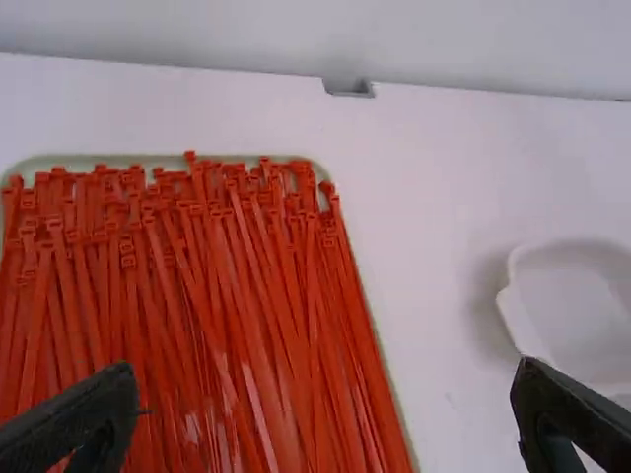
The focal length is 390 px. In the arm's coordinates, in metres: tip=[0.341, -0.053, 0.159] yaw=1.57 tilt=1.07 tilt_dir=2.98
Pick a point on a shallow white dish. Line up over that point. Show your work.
Shallow white dish: at (572, 306)
Going straight down, the gripper lands at: (248, 450)
Error right in the picture ≈ 0.318 m
Error up in the picture ≈ 0.137 m
Picture right, in the arm's axes = (cos(yaw), sin(yaw)) = (cos(1.57), sin(1.57)) = (0.001, 1.000)
Picture up, in the arm's axes = (-sin(yaw), cos(yaw)) = (-1.000, 0.001)
Move = error right * picture right + error up * picture up = 0.318 * (0.001, 1.000) + 0.137 * (-1.000, 0.001) = (-0.137, 0.318) m
Goal = tip + move = (0.341, -0.053) + (-0.137, 0.318) = (0.204, 0.265) m
Distance to move = sqrt((-0.137)^2 + 0.318^2) = 0.346 m
Lined up already (within 0.02 m)? 0.346 >= 0.02, so no
